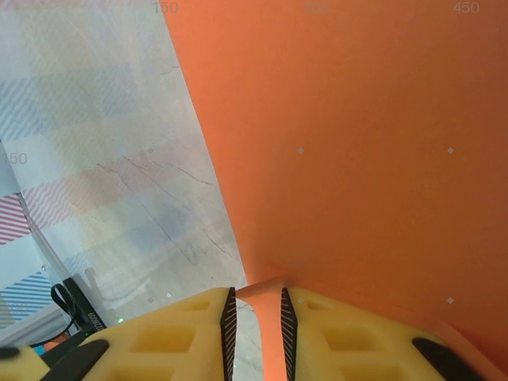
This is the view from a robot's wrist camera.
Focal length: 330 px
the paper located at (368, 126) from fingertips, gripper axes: Right 1.9 centimeters, up 5.5 centimeters and back 1.1 centimeters.
